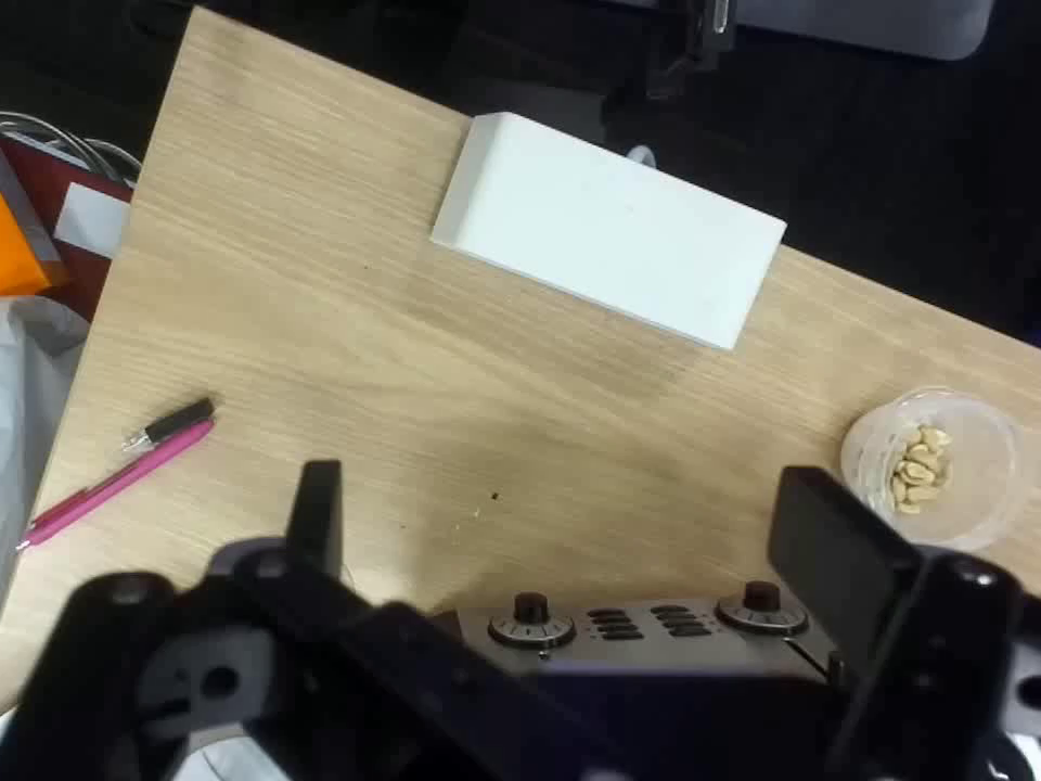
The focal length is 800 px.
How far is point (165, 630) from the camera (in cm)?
10.2
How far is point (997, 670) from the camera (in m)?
0.088
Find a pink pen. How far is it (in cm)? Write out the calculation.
Location: (81, 502)
Opposite edges: (22, 541), (209, 420)
Size in pixels = √((209 - 22)² + (541 - 420)²) = 223 px
Physical size ≈ 13.9 cm
Distance from the camera = focal length · physical size / size in pixels = 800 · 13.9 / 223 = 49.9 cm
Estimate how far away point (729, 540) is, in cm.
52.7
